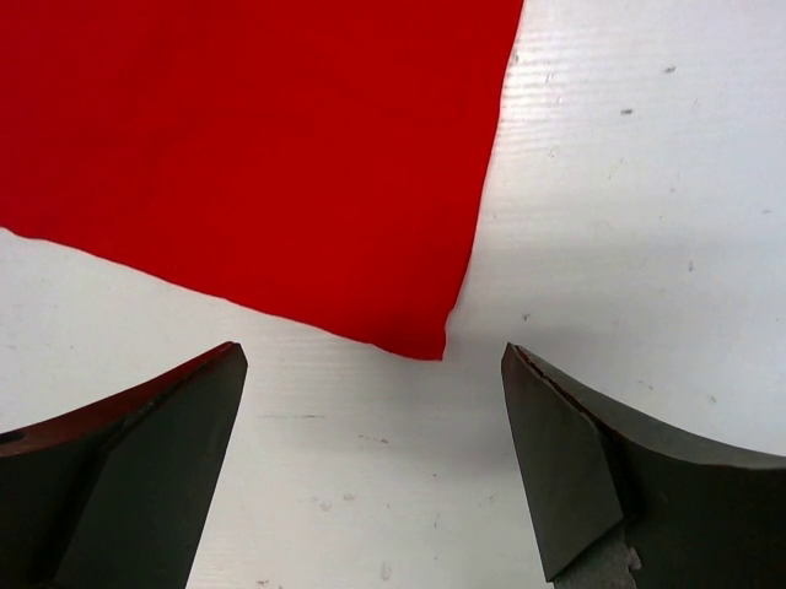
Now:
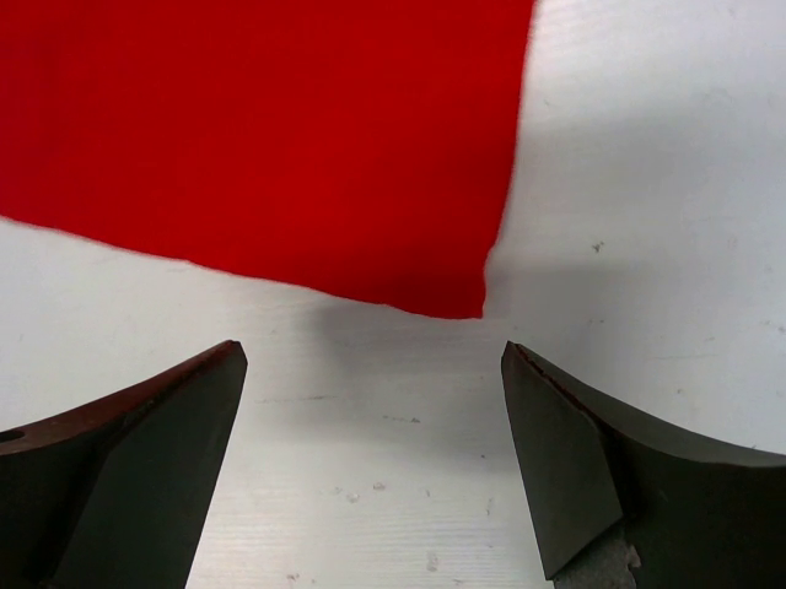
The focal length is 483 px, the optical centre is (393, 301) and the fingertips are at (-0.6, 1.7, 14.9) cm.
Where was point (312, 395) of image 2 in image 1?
[304, 414]
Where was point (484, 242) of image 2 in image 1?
[446, 303]
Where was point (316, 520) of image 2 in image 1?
[291, 527]
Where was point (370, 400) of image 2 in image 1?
[349, 421]
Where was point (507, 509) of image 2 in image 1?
[451, 524]
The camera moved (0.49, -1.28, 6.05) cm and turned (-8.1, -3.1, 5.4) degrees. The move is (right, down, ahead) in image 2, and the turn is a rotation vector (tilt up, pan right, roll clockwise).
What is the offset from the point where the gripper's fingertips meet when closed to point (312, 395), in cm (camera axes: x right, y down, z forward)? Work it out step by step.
In image 1: (304, 414)
Lens distortion: small
With the camera's turn undone = (304, 414) rotated by (8.1, 3.1, -5.4) degrees = (340, 350)
Parallax in y = 350 - 395 = -45 px
Pixels from centre = 350 - 301 = 49 px
Depth = (focal length · move down - pixels from centre · move ahead) / parallax = (483 · (-1.28) - 49 · 6.05) / (-45) = (-618.24 - 296.45) / (-45) = -914.69 / (-45) = 20.3 cm
Right of the camera = (x - centre x) · depth / focal length = (312 - 393) · 20.3 / 483 = -3.4 cm
Down from the camera = (y - centre y) · depth / focal length = (395 - 301) · 20.3 / 483 = 4.0 cm
From the fingertips = (right, down, depth) - fingertips = (-3.4, 4.0, 20.3) - (-0.6, 1.7, 14.9) = (-2.8, 2.3, 5.4) cm
Between the fingers? no
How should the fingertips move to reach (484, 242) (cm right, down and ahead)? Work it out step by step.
In image 1: (446, 303)
Lens distortion: small
With the camera's turn undone = (446, 303) rotated by (8.1, 3.1, -5.4) degrees = (470, 228)
Parallax in x = 470 - 484 = -14 px
Pixels from centre = 470 - 393 = 77 px
Depth = (focal length · move right - pixels from centre · move ahead) / parallax = (483 · 0.49 - 77 · 6.05) / (-14) = (236.67 - 465.85) / (-14) = -229.18 / (-14) = 16.4 cm
Right of the camera = (x - centre x) · depth / focal length = (484 - 393) · 16.4 / 483 = 3.1 cm
Down from the camera = (y - centre y) · depth / focal length = (242 - 301) · 16.4 / 483 = -2.0 cm
From the fingertips = (right, down, depth) - fingertips = (3.1, -2.0, 16.4) - (-0.6, 1.7, 14.9) = (3.7, -3.7, 1.5) cm
Between the fingers? no
